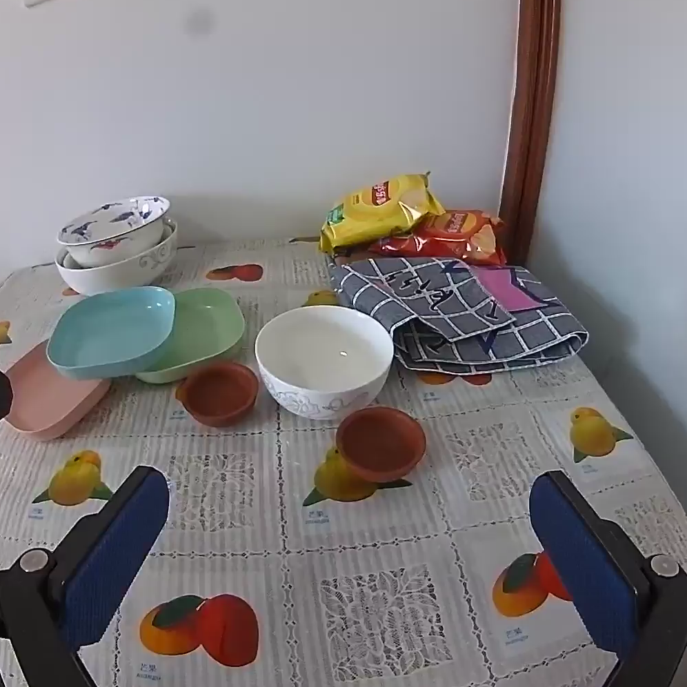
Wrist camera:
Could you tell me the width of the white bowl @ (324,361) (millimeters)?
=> 118 mm.
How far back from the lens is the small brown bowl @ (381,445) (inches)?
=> 13.5 in.
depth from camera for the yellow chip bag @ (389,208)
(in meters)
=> 0.577 m.
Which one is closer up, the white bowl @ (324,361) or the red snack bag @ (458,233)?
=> The white bowl.
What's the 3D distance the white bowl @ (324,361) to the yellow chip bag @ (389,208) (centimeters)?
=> 27.7 cm.
